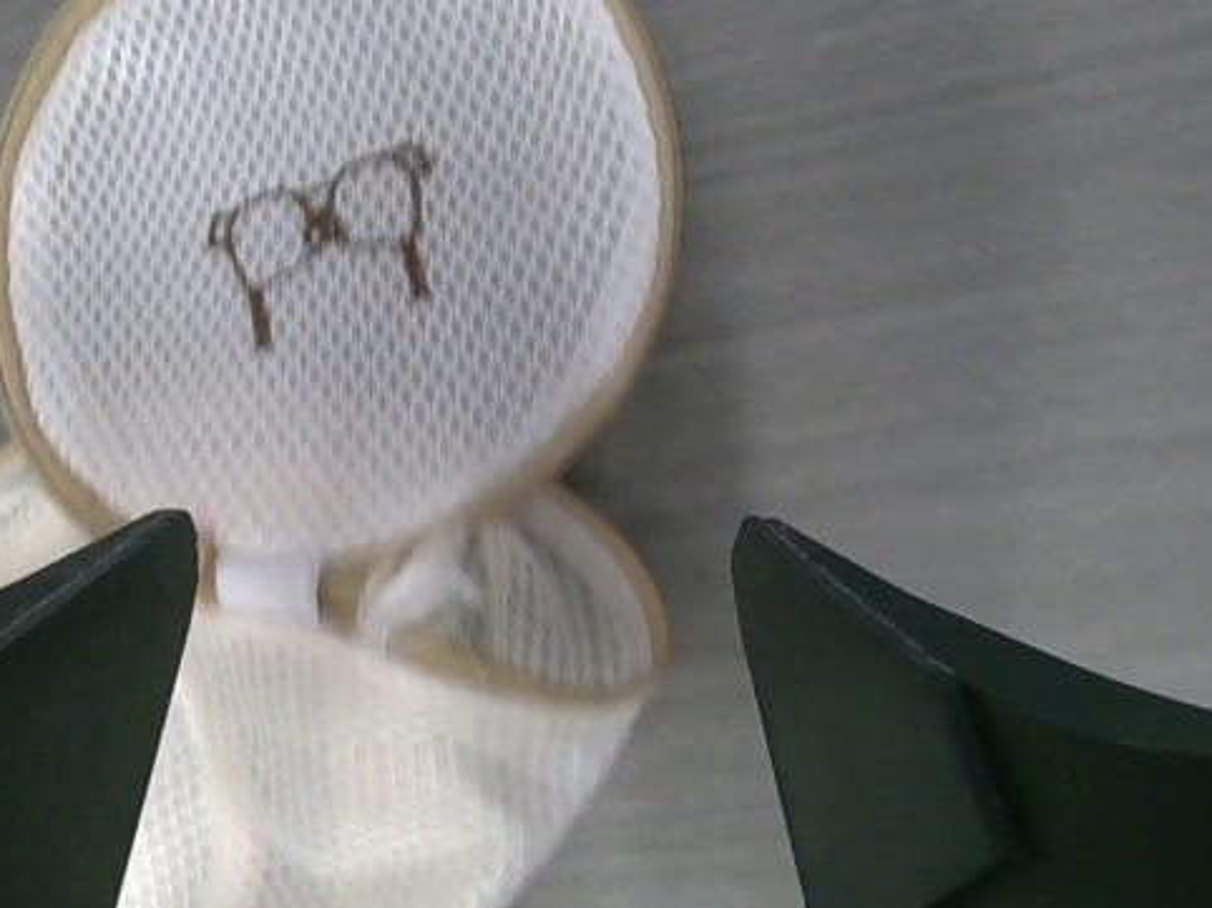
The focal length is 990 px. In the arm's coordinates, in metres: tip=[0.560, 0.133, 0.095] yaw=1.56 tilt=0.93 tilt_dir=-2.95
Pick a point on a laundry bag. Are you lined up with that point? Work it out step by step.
Laundry bag: pixel (330, 227)
Going straight down, the gripper lands at: (546, 512)
Offset right in the image ≈ -0.051 m
Offset up in the image ≈ 0.064 m
Image right, in the arm's axes = (cos(yaw), sin(yaw)) = (cos(1.56), sin(1.56)) = (0.011, 1.000)
Image up, in the arm's axes = (-sin(yaw), cos(yaw)) = (-1.000, 0.011)
Move = offset right * image right + offset up * image up = -0.051 * (0.011, 1.000) + 0.064 * (-1.000, 0.011) = (-0.065, -0.050) m
Goal = tip + move = (0.560, 0.133) + (-0.065, -0.050) = (0.495, 0.083) m
Distance to move = sqrt((-0.065)^2 + (-0.050)^2) = 0.082 m
Lined up (within 0.02 m)? 0.082 >= 0.02, so no
